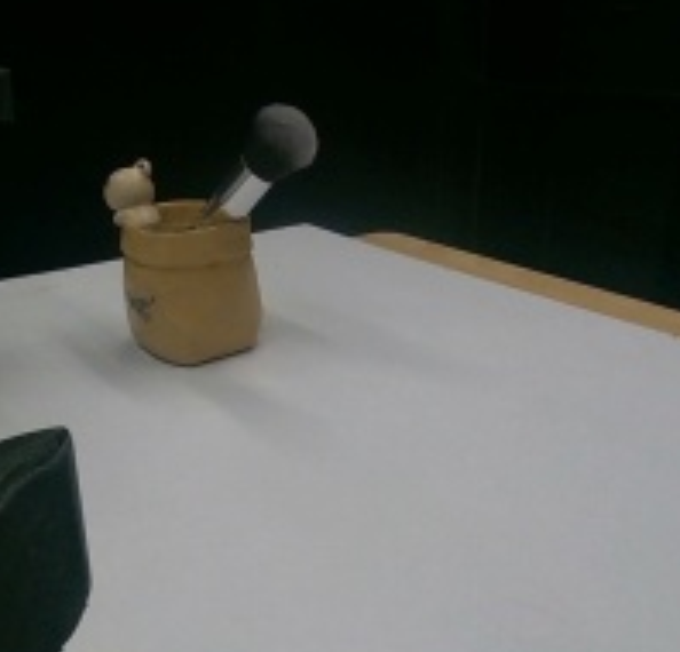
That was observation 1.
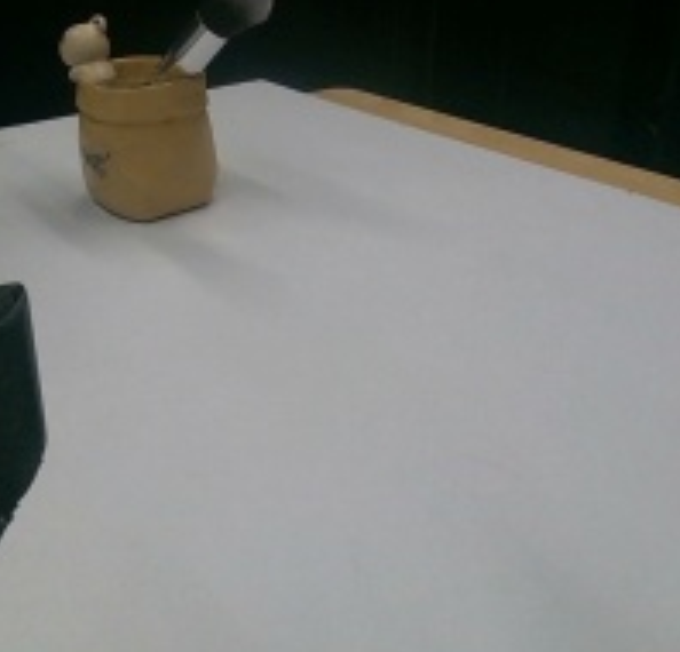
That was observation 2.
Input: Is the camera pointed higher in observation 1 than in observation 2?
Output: Yes.
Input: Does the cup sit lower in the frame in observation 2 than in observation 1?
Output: No.
